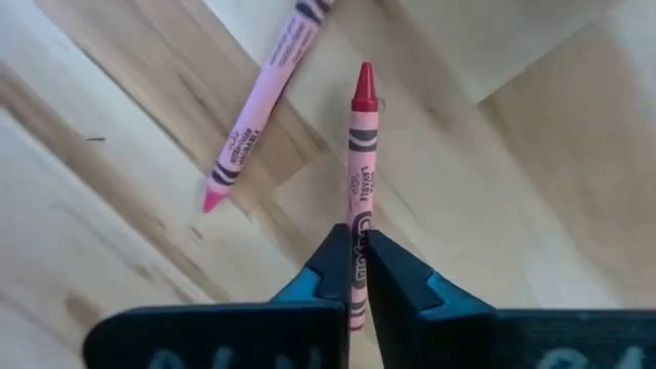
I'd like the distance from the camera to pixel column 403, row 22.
0.096 metres
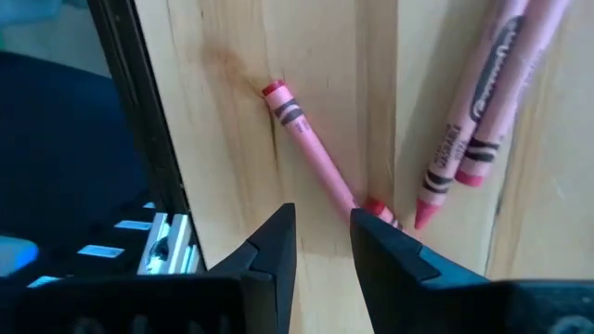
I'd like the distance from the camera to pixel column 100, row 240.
0.313 metres
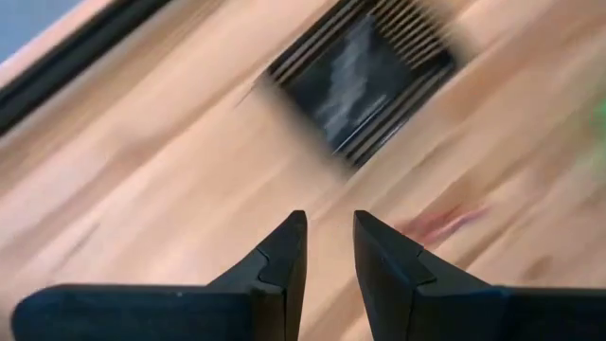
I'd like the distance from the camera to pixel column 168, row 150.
0.288 metres
